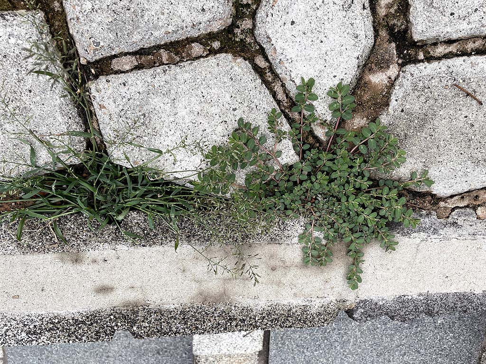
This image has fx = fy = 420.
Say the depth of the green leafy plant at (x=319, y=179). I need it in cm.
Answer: 34 centimetres
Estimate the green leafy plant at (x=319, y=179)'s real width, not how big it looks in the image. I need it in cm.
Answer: 18 centimetres
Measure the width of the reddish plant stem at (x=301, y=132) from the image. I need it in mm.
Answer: 2 millimetres
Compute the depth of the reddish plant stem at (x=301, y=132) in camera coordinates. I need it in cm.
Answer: 34 centimetres
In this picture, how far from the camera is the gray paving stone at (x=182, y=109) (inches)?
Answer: 13 inches
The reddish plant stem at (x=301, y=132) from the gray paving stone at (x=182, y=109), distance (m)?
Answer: 0.10 metres
